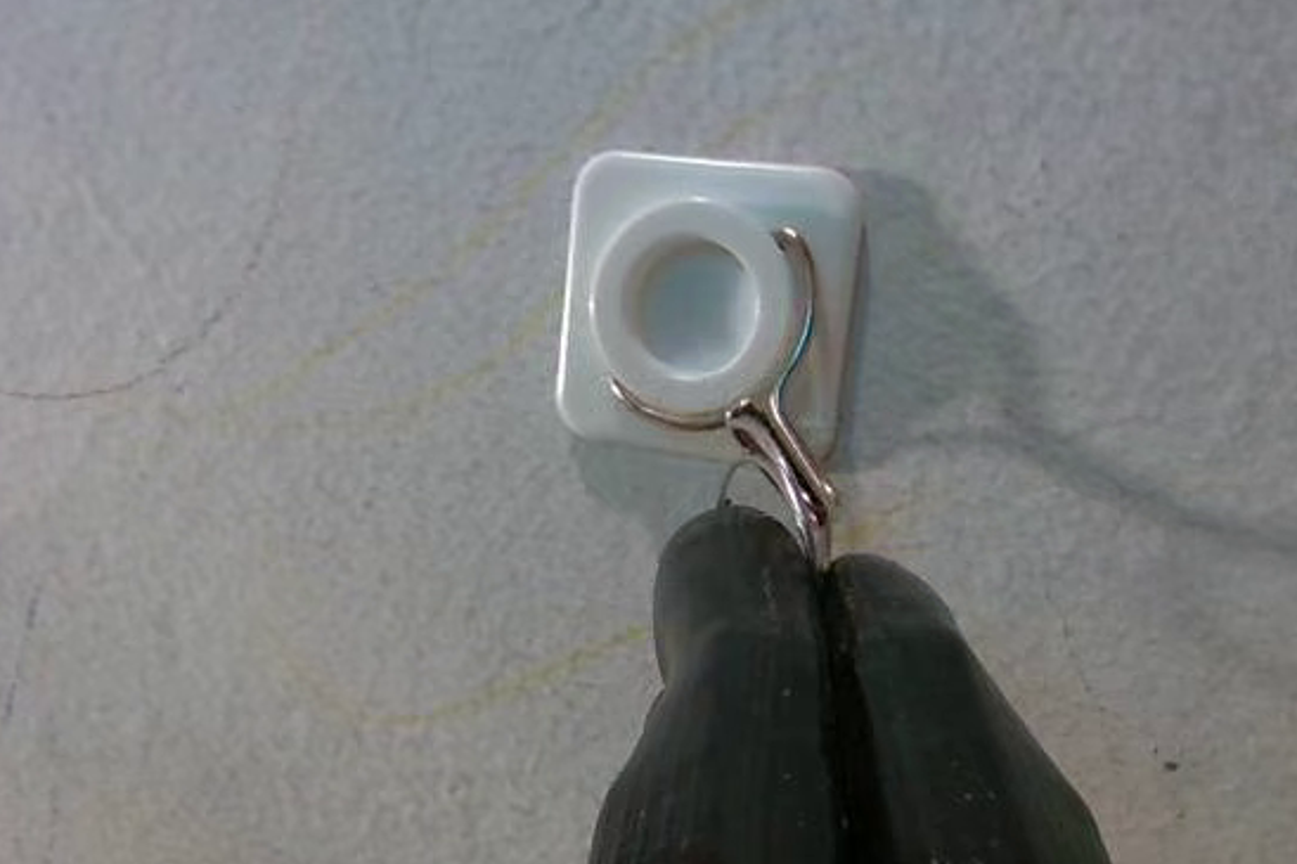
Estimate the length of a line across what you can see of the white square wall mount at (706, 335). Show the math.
Physical size: about 4.3 cm
Endpoints: (696, 456), (722, 161)
Apparent size = sqrt((722 - 696)^2 + (456 - 161)^2) = 296 px
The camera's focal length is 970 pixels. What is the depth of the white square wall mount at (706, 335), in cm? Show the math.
Distance = focal length * physical size / apparent size = 970 * 4.3 / 296 = 14.1 cm
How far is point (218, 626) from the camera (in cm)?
17.3
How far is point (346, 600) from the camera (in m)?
0.17
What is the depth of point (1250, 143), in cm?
12.5
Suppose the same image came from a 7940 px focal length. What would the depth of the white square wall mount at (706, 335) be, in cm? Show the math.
Distance = focal length * physical size / apparent size = 7940 * 4.3 / 296 = 115.3 cm
